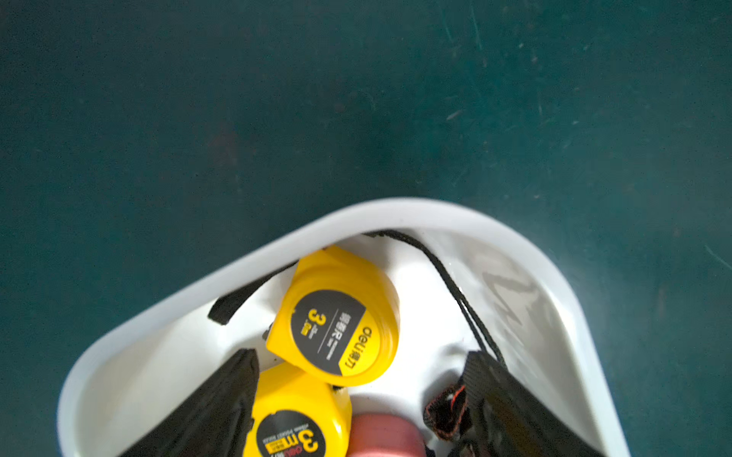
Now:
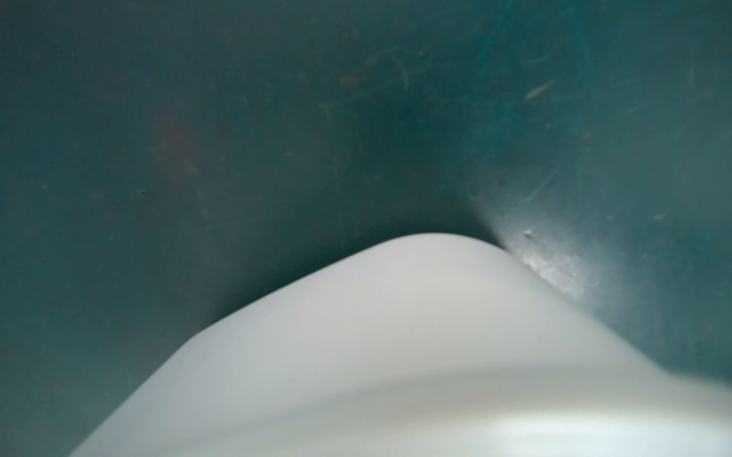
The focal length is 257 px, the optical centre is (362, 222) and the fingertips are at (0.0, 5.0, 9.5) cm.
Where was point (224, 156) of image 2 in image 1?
[256, 152]
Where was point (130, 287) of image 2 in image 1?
[178, 244]
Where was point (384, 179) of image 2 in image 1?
[361, 168]
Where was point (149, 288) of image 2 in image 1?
[192, 245]
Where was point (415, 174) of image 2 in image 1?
[381, 165]
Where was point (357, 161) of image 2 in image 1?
[344, 156]
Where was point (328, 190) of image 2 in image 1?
[324, 175]
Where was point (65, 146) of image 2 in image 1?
[145, 142]
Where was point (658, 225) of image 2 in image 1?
[537, 201]
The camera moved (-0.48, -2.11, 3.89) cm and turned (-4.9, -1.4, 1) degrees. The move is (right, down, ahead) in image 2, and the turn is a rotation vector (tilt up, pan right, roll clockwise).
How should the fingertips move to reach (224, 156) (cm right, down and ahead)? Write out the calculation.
Match in image 1: (256, 152)
Lens distortion: small
Corrected for the turn = (256, 152) rotated by (4.9, 1.4, -1) degrees = (259, 130)
Parallax in x = 259 - 224 = 35 px
Pixels from centre = 259 - 362 = -103 px
Depth = (focal length * move right - pixels from centre * move ahead) / parallax = (257 * (-0.48) - (-103) * 3.89) / 35 = (-123.36 - (-400.67)) / 35 = 277.31 / 35 = 7.9 cm
Right of the camera = (x - centre x) * depth / focal length = (224 - 362) * 7.9 / 257 = -4.2 cm
Down from the camera = (y - centre y) * depth / focal length = (156 - 222) * 7.9 / 257 = -2.0 cm
From the fingertips = (right, down, depth) - fingertips = (-4.2, -2.0, 7.9) - (0.0, 5.0, 9.5) = (-4.2, -7.0, -1.6) cm
Would the fingertips close on that exact spot? no
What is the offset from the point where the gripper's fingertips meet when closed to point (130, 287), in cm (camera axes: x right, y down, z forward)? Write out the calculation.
Match in image 1: (178, 244)
Lens distortion: small
Corrected for the turn = (178, 244) rotated by (4.9, 1.4, -1) degrees = (188, 225)
Parallax in y = 225 - 287 = -62 px
Pixels from centre = 225 - 222 = 3 px
Depth = (focal length * move down - pixels from centre * move ahead) / parallax = (257 * (-2.11) - 3 * 3.89) / (-62) = (-542.27 - 11.67) / (-62) = -553.94 / (-62) = 8.9 cm
Right of the camera = (x - centre x) * depth / focal length = (130 - 362) * 8.9 / 257 = -8.0 cm
Down from the camera = (y - centre y) * depth / focal length = (287 - 222) * 8.9 / 257 = 2.3 cm
From the fingertips = (right, down, depth) - fingertips = (-8.0, 2.3, 8.9) - (0.0, 5.0, 9.5) = (-8.0, -2.7, -0.6) cm
Would the fingertips close on that exact spot? no
